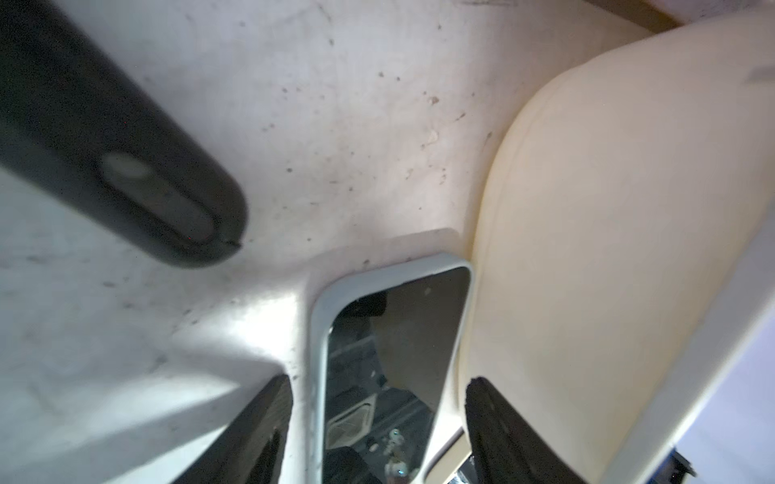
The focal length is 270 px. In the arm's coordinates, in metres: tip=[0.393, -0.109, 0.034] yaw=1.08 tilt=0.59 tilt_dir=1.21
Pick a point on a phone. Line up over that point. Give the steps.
Phone: pixel (390, 355)
Going straight down, the gripper lands at: (364, 367)
Offset right in the image ≈ 0.012 m
Offset up in the image ≈ -0.001 m
Image right, in the arm's axes = (cos(yaw), sin(yaw)) = (cos(1.08), sin(1.08)) = (0.471, 0.882)
Image up, in the arm's axes = (-sin(yaw), cos(yaw)) = (-0.882, 0.471)
Move = offset right × image right + offset up × image up = 0.012 × (0.471, 0.882) + (-0.001) × (-0.882, 0.471) = (0.007, 0.010) m
Target = tip + move = (0.393, -0.109) + (0.007, 0.010) = (0.400, -0.099) m
Length of the move = √(0.007² + 0.010²) = 0.012 m
Lined up to begin with (within 0.02 m)? 0.012 < 0.02, so yes
